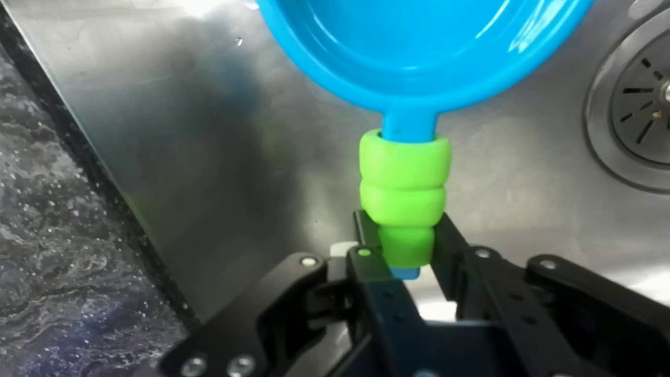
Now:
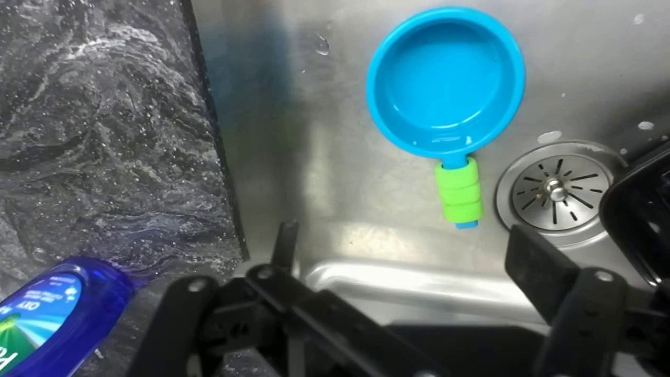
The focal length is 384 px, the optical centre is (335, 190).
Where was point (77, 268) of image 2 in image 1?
out of view
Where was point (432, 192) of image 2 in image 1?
[480, 162]
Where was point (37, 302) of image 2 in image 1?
out of view
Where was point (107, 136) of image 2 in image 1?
out of view
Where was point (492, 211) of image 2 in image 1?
[592, 159]
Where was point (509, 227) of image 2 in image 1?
[625, 180]
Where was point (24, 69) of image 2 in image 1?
out of view
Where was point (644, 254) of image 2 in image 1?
out of view
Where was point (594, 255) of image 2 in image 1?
out of view
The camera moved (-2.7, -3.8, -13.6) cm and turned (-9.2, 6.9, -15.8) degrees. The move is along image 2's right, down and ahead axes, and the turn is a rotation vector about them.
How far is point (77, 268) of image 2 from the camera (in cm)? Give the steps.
Match in image 1: out of view, so can't triangulate
Depth ≈ 34.6 cm
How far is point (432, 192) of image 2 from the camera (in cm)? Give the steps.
Match in image 1: (480, 162)
Lens distortion: small
Without the rotation = (480, 162) rotated by (9.2, -6.9, 15.8) degrees = (442, 136)
Shift in y = 136 - 192 = -56 px
Pixels from centre = 136 - 190 = -54 px
Depth = (focal length * move down - pixels from centre * move ahead) / shift = (384 * (-3.8) - (-54) * (-13.6)) / (-56) = (-1459.2 - 734.4) / (-56) = -2193.6 / (-56) = 39.2 cm
